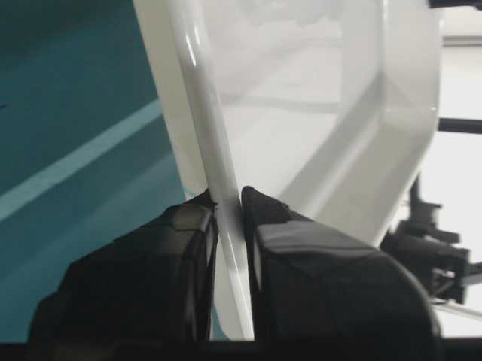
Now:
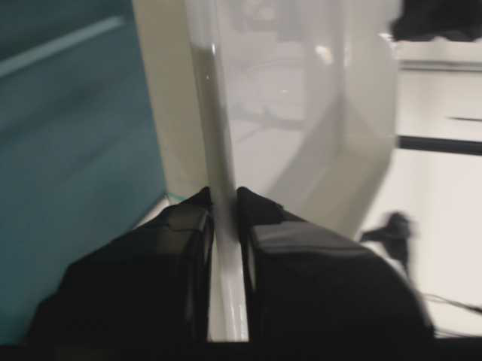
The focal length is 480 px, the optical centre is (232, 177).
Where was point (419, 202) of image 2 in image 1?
out of view
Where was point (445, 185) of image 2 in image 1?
out of view
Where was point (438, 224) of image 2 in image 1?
out of view
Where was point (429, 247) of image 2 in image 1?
out of view
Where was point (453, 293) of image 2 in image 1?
out of view
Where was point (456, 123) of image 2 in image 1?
out of view
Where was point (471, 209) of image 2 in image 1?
out of view
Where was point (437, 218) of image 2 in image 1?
out of view
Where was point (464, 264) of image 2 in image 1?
out of view
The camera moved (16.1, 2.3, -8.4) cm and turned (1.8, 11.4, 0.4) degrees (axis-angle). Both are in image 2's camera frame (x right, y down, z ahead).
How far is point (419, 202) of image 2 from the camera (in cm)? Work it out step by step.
In image 1: out of view, so can't triangulate
Depth by eye ≈ 155.8 cm
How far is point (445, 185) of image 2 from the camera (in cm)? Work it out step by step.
In image 1: out of view, so can't triangulate
Depth by eye ≈ 151.0 cm
